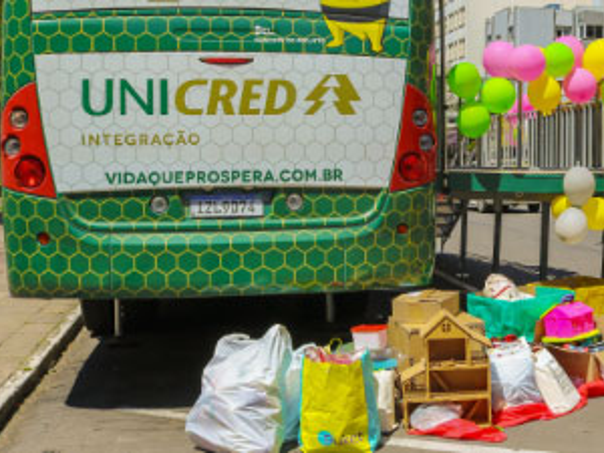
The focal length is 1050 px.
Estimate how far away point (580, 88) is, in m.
8.266
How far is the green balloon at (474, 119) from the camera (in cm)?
823.4
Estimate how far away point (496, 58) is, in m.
8.234
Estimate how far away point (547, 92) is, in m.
8.594
